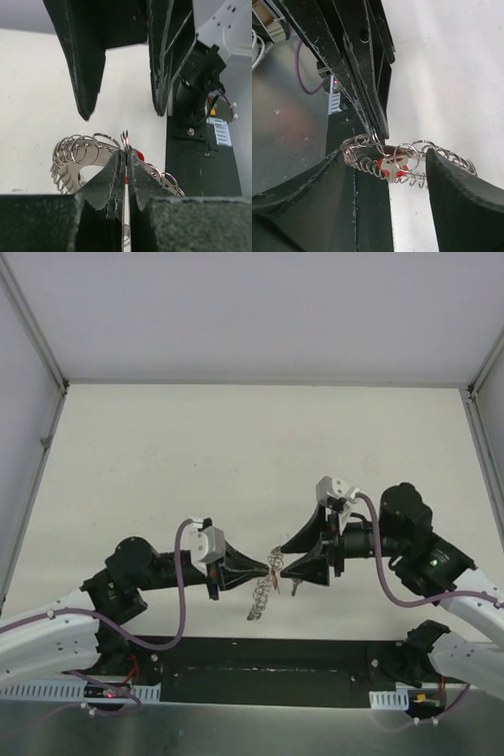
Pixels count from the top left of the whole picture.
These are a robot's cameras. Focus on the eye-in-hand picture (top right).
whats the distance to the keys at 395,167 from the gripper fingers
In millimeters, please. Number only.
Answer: 42
